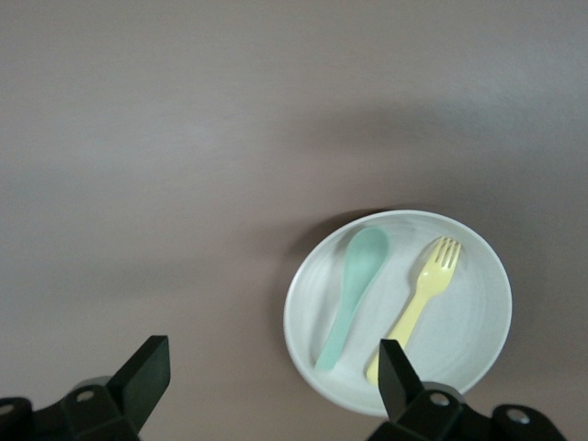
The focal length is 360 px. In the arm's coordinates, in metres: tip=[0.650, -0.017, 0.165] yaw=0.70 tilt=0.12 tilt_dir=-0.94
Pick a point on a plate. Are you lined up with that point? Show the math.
Plate: at (478, 304)
Spot straight below the gripper: (287, 255)
Error right in the picture ≈ 0.179 m
Error up in the picture ≈ -0.050 m
Picture right, in the arm's axes = (cos(yaw), sin(yaw)) = (cos(0.70), sin(0.70)) = (0.765, 0.644)
Picture up, in the arm's axes = (-sin(yaw), cos(yaw)) = (-0.644, 0.765)
Move = error right × picture right + error up × picture up = 0.179 × (0.765, 0.644) + (-0.050) × (-0.644, 0.765) = (0.169, 0.077) m
Goal = tip + move = (0.650, -0.017) + (0.169, 0.077) = (0.819, 0.060) m
Length of the move = √(0.169² + 0.077²) = 0.186 m
Lined up (within 0.02 m)? 0.186 ≥ 0.02, so no
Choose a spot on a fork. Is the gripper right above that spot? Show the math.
Fork: at (418, 308)
Spot straight below the gripper: (287, 255)
Error right in the picture ≈ 0.121 m
Error up in the picture ≈ -0.051 m
Picture right, in the arm's axes = (cos(yaw), sin(yaw)) = (cos(0.70), sin(0.70)) = (0.765, 0.644)
Picture up, in the arm's axes = (-sin(yaw), cos(yaw)) = (-0.644, 0.765)
Move = error right × picture right + error up × picture up = 0.121 × (0.765, 0.644) + (-0.051) × (-0.644, 0.765) = (0.125, 0.039) m
Goal = tip + move = (0.650, -0.017) + (0.125, 0.039) = (0.775, 0.022) m
Length of the move = √(0.125² + 0.039²) = 0.131 m
Lined up (within 0.02 m)? 0.131 ≥ 0.02, so no
